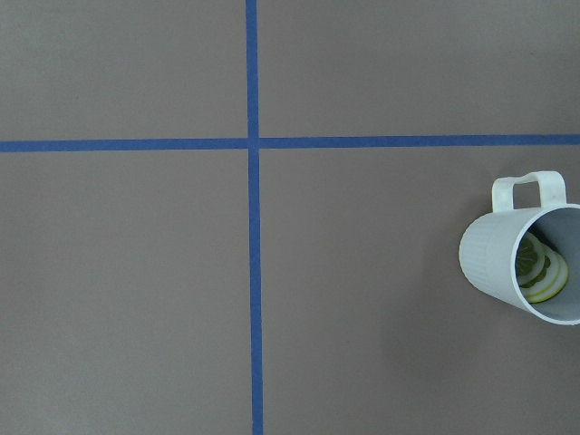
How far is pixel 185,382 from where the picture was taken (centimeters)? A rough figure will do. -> I'd estimate 38 centimeters.
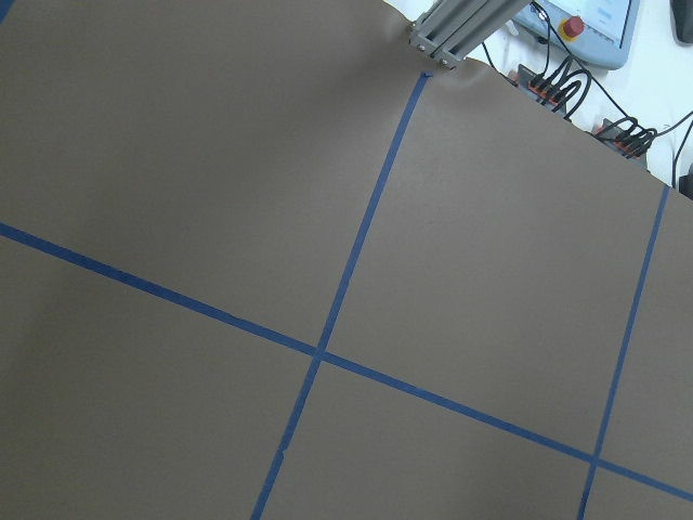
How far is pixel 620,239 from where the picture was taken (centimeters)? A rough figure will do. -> I'd estimate 68 centimeters.
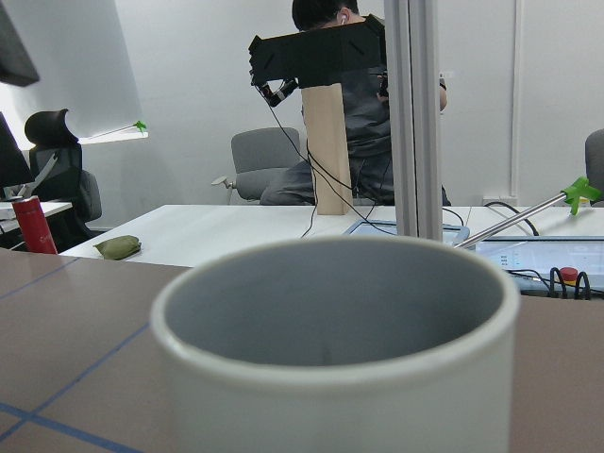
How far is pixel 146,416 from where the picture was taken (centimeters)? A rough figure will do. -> I'd estimate 50 centimeters.
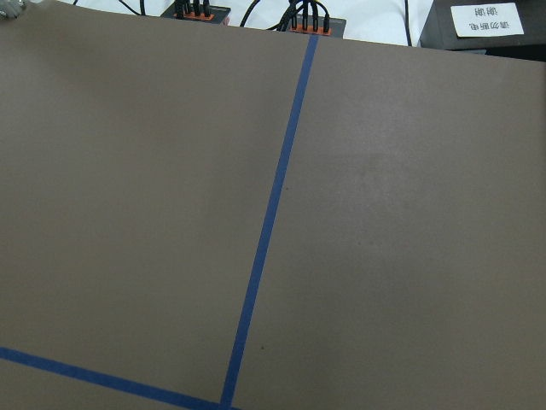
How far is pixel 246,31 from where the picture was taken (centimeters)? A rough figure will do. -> I'd estimate 47 centimeters.
